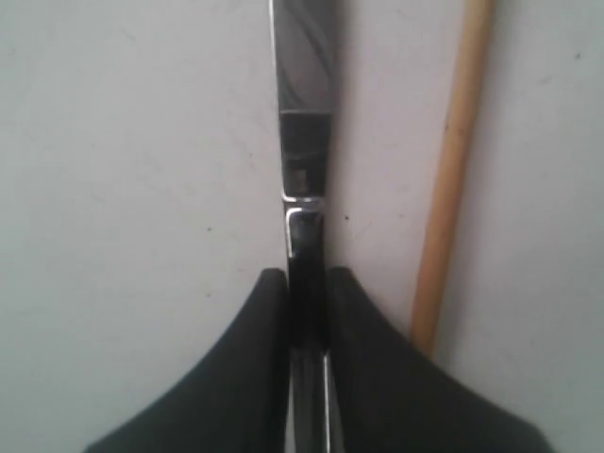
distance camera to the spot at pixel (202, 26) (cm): 12.2
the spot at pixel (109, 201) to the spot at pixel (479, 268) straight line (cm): 10.1
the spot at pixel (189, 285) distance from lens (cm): 13.0
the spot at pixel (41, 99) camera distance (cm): 12.8
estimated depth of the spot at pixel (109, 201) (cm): 12.9
